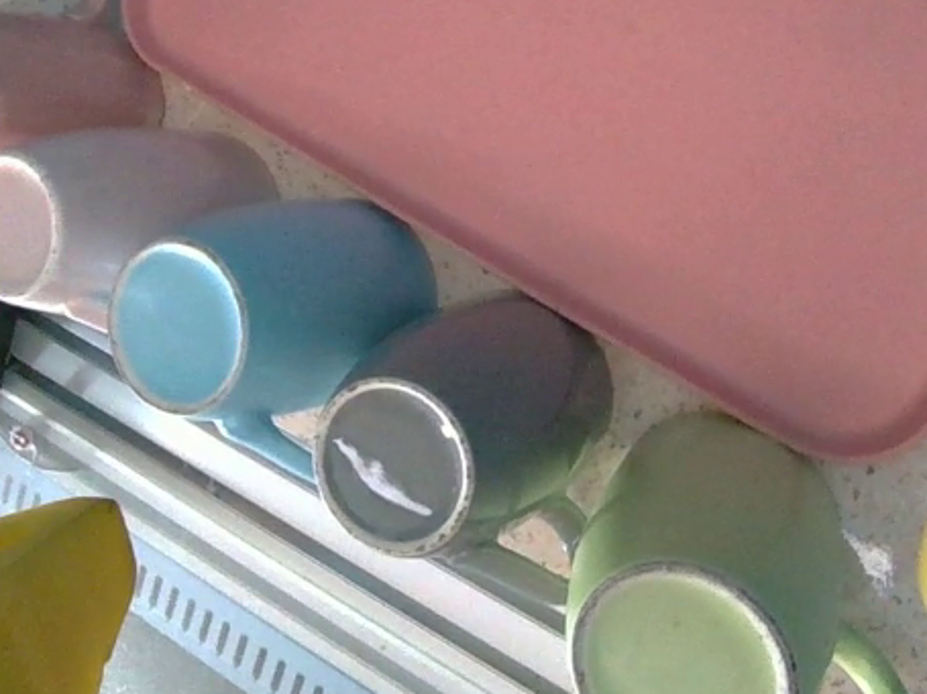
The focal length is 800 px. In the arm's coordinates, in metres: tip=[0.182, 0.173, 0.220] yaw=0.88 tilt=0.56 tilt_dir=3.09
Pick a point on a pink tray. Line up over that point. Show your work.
Pink tray: at (748, 43)
Going straight down, the gripper lands at: (719, 323)
Gap right in the picture ≈ 0.010 m
Gap up in the picture ≈ 0.099 m
Picture right, in the arm's axes = (cos(yaw), sin(yaw)) = (cos(0.88), sin(0.88)) = (0.637, 0.771)
Picture up, in the arm's axes = (-sin(yaw), cos(yaw)) = (-0.771, 0.637)
Move = gap right × picture right + gap up × picture up = 0.010 × (0.637, 0.771) + 0.099 × (-0.771, 0.637) = (-0.070, 0.071) m
New position = tip + move = (0.182, 0.173) + (-0.070, 0.071) = (0.112, 0.244) m
Distance to move = √((-0.070)² + 0.071²) = 0.100 m
Lined up already (within 0.02 m)? 0.100 ≥ 0.02, so no
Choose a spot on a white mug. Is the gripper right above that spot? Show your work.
White mug: at (56, 212)
Going straight down, the gripper lands at: (719, 323)
Gap right in the picture ≈ -0.208 m
Gap up in the picture ≈ 0.042 m
Picture right, in the arm's axes = (cos(yaw), sin(yaw)) = (cos(0.88), sin(0.88)) = (0.637, 0.771)
Picture up, in the arm's axes = (-sin(yaw), cos(yaw)) = (-0.771, 0.637)
Move = gap right × picture right + gap up × picture up = -0.208 × (0.637, 0.771) + 0.042 × (-0.771, 0.637) = (-0.165, -0.134) m
New position = tip + move = (0.182, 0.173) + (-0.165, -0.134) = (0.017, 0.039) m
Distance to move = √((-0.165)² + (-0.134)²) = 0.213 m
Lined up (within 0.02 m)? 0.213 ≥ 0.02, so no
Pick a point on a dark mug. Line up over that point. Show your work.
Dark mug: at (455, 436)
Going straight down, the gripper lands at: (719, 323)
Gap right in the picture ≈ -0.060 m
Gap up in the picture ≈ -0.021 m
Picture right, in the arm's axes = (cos(yaw), sin(yaw)) = (cos(0.88), sin(0.88)) = (0.637, 0.771)
Picture up, in the arm's axes = (-sin(yaw), cos(yaw)) = (-0.771, 0.637)
Move = gap right × picture right + gap up × picture up = -0.060 × (0.637, 0.771) + (-0.021) × (-0.771, 0.637) = (-0.022, -0.060) m
New position = tip + move = (0.182, 0.173) + (-0.022, -0.060) = (0.160, 0.113) m
Distance to move = √((-0.022)² + (-0.060)²) = 0.064 m
Lined up already (within 0.02 m)? 0.064 ≥ 0.02, so no
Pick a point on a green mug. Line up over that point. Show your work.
Green mug: at (714, 566)
Going straight down, the gripper lands at: (719, 323)
Gap right in the picture ≈ 0.008 m
Gap up in the picture ≈ -0.049 m
Picture right, in the arm's axes = (cos(yaw), sin(yaw)) = (cos(0.88), sin(0.88)) = (0.637, 0.771)
Picture up, in the arm's axes = (-sin(yaw), cos(yaw)) = (-0.771, 0.637)
Move = gap right × picture right + gap up × picture up = 0.008 × (0.637, 0.771) + (-0.049) × (-0.771, 0.637) = (0.043, -0.025) m
New position = tip + move = (0.182, 0.173) + (0.043, -0.025) = (0.225, 0.148) m
Distance to move = √(0.043² + (-0.025)²) = 0.050 m
Lined up already (within 0.02 m)? 0.050 ≥ 0.02, so no
